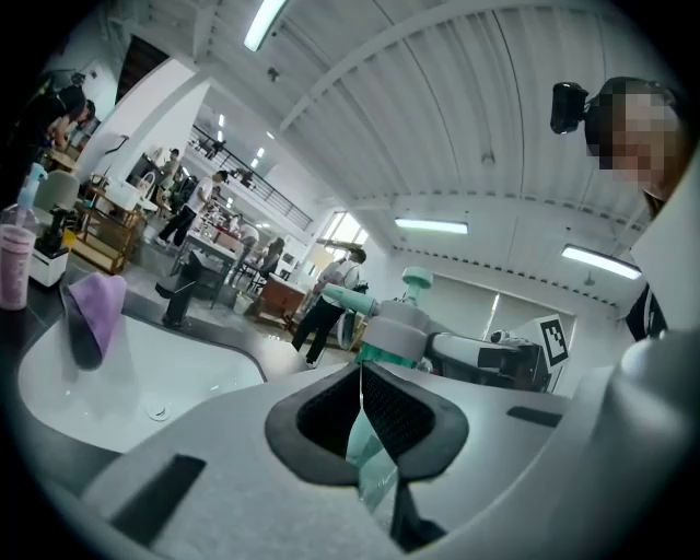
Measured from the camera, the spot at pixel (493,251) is 8.0 feet away.
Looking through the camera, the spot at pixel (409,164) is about 6.1 feet away.
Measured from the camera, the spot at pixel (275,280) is 7.8 feet away.
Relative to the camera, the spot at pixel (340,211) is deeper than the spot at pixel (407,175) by 9.9 feet.
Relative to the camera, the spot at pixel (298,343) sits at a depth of 5.9 feet.
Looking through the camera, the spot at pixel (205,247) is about 5.2 feet away.
